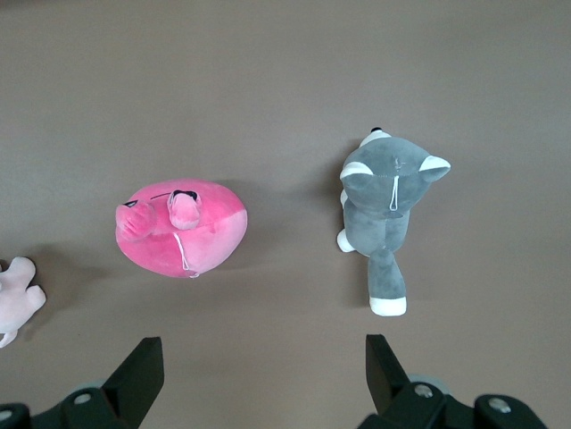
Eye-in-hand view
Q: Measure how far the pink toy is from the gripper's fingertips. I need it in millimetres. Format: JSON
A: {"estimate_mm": 278}
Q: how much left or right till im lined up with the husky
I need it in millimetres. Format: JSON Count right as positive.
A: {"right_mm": 146}
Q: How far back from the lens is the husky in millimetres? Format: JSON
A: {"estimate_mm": 471}
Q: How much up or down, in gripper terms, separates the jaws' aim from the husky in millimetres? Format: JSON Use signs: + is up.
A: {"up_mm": 30}
